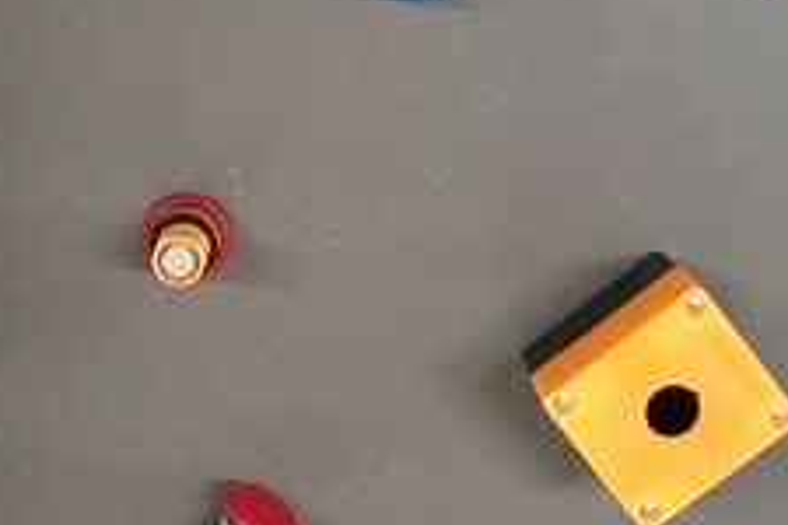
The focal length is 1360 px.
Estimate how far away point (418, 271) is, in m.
0.589
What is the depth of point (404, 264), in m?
0.588
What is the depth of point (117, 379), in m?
0.597
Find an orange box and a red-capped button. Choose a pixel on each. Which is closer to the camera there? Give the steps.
Orange box: at (649, 383), depth ≈ 53.1 cm
Red-capped button: at (260, 516), depth ≈ 58.4 cm
Comparison: 53.1 < 58.4
Answer: orange box
